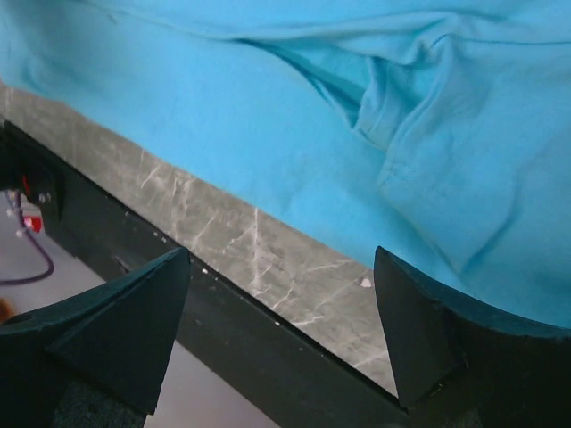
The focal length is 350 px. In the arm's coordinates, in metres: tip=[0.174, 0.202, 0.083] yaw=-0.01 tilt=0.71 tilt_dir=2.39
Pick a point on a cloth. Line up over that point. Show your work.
Cloth: pixel (433, 162)
Spot straight below the gripper: (350, 202)
Gap right in the image ≈ 0.043 m
Gap up in the image ≈ 0.031 m
Image right, in the arm's axes = (cos(yaw), sin(yaw)) = (cos(-0.01), sin(-0.01)) = (1.000, -0.010)
Image up, in the arm's axes = (-sin(yaw), cos(yaw)) = (0.010, 1.000)
Move = gap right × image right + gap up × image up = 0.043 × (1.000, -0.010) + 0.031 × (0.010, 1.000) = (0.043, 0.031) m
New position = tip + move = (0.174, 0.202) + (0.043, 0.031) = (0.217, 0.233) m
Distance to move = √(0.043² + 0.031²) = 0.053 m
Lined up before the move (within 0.02 m)? 0.053 ≥ 0.02, so no
